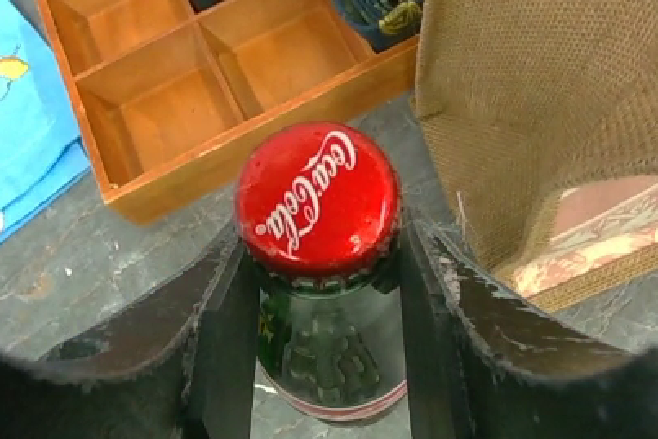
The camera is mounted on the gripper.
Q1. Facing the lens head-on, would the orange compartmented tray at 177,90 be off to your left or right?
A1. right

Q2. If the wrist turned the camera away from the orange compartmented tray at 177,90, would it be turning right or left?
A2. right

